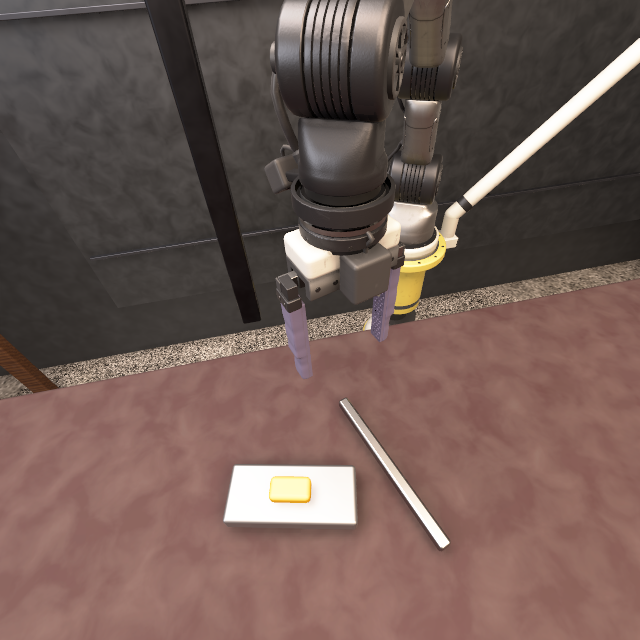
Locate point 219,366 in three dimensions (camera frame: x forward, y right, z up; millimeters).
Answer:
(598, -171, -79)

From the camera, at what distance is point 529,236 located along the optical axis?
5.368ft

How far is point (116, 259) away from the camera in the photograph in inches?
51.04

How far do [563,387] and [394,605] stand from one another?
391 millimetres

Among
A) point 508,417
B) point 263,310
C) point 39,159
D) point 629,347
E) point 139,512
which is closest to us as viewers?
point 139,512

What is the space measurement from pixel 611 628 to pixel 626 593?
41 millimetres

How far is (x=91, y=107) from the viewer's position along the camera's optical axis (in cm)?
96.2

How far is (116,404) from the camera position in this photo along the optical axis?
21.90 inches

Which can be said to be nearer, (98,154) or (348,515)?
(348,515)

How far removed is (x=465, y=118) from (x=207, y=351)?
1438mm

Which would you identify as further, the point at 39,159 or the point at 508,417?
the point at 39,159

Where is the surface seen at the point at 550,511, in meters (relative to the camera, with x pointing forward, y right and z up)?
(0.424, 0.278, -0.231)

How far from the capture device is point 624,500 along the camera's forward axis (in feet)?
1.405

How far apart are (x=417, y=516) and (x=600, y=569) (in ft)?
0.646

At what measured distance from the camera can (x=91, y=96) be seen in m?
0.945

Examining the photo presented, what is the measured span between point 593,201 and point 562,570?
1.713 m

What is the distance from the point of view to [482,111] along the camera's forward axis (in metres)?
1.184

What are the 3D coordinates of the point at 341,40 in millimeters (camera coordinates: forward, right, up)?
(159, 10, 127)

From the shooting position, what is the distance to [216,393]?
56.1 centimetres

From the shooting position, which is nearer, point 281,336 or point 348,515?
point 348,515

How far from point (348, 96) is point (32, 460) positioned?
0.617 m

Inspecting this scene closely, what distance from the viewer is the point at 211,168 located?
45.1 centimetres

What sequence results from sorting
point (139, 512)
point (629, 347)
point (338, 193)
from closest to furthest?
point (338, 193) → point (139, 512) → point (629, 347)
